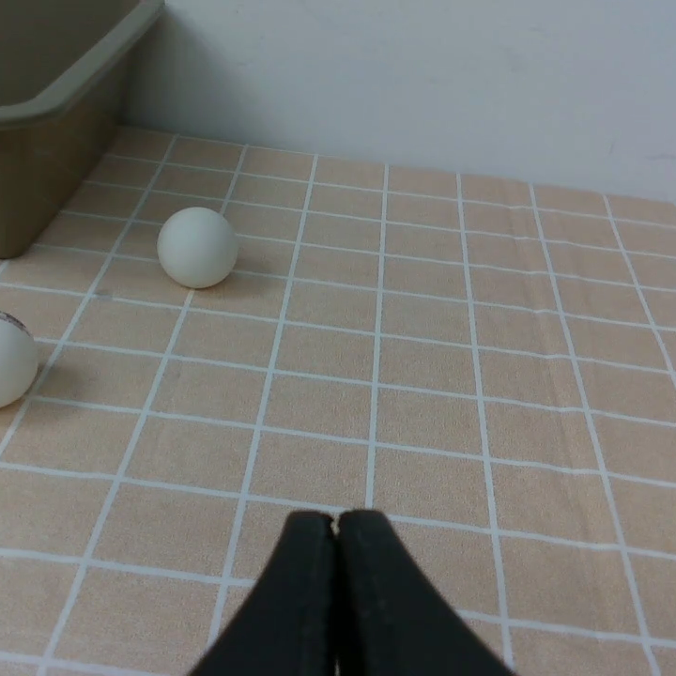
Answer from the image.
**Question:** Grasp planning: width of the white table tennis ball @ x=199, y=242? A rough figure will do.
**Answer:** 40 mm

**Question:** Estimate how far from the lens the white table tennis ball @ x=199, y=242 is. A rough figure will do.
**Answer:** 415 mm

